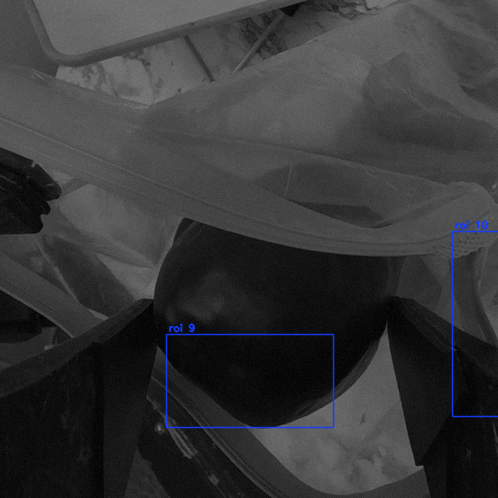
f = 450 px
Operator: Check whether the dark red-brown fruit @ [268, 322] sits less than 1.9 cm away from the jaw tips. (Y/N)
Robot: N
